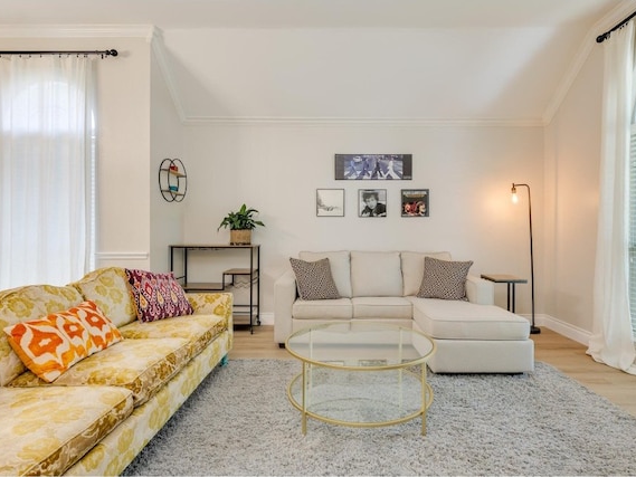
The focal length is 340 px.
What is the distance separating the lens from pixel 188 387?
6.71ft

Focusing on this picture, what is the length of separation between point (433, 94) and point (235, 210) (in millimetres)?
2651

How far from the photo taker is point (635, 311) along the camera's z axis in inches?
110

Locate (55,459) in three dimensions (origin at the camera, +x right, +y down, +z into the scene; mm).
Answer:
(-828, 698, 1103)

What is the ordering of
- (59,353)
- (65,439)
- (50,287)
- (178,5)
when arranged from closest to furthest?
(65,439) < (59,353) < (50,287) < (178,5)

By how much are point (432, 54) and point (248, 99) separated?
2.03 m

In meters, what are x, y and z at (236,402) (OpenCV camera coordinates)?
(-0.52, 1.05, 2.21)

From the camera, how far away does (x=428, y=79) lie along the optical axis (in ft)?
12.0

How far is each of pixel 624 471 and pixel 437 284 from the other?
79.0 inches

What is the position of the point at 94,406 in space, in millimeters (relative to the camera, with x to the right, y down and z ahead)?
(-860, 645, 1342)

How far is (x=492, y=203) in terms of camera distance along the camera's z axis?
4.10 meters

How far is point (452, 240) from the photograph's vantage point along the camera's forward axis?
412 centimetres

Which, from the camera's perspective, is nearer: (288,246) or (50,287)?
(50,287)

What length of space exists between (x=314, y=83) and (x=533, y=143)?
2715mm

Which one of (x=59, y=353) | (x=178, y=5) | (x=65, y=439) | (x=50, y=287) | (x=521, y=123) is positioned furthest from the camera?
(x=521, y=123)

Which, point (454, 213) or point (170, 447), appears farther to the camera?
point (454, 213)

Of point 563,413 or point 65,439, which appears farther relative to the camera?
point 563,413

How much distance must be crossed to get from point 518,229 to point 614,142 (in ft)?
4.68

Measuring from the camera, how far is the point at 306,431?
1.85 m

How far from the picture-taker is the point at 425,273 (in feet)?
11.7

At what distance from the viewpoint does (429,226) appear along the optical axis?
4135mm

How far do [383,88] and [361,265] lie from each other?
196 cm

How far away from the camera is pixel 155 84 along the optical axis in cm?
349
